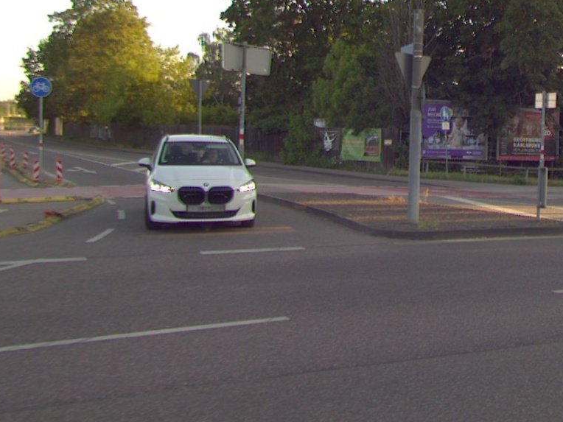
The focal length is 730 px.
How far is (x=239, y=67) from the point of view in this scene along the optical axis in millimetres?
22201

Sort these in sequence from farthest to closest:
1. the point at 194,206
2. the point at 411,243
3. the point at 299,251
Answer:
the point at 194,206 > the point at 411,243 > the point at 299,251

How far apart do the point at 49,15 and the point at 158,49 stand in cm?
2087

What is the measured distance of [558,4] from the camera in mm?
28138

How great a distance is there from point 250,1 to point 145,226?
42.5 metres

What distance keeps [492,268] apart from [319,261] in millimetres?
2170

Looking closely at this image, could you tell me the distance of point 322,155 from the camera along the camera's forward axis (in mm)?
38100

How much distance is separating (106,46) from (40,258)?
61153 millimetres

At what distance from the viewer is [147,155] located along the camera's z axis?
13.9 metres

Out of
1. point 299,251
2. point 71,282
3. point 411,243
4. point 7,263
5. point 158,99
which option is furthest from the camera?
point 158,99

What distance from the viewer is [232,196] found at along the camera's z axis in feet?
41.1

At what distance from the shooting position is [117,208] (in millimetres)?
16231

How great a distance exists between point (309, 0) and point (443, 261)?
4942 cm

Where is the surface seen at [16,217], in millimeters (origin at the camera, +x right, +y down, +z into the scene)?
(-4722, 71, 14702)

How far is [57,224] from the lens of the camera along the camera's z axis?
13.5 meters

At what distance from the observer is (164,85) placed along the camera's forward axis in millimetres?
62216

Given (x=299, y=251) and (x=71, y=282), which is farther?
(x=299, y=251)

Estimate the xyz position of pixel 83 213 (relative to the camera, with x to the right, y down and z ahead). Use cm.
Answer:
(-375, 0, 1536)

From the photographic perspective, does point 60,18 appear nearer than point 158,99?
No

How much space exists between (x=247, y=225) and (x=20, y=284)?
544cm

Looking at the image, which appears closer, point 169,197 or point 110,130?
point 169,197

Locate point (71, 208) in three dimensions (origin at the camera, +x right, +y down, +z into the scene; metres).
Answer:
(-4.05, -0.08, 15.65)

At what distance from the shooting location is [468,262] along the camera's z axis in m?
9.22
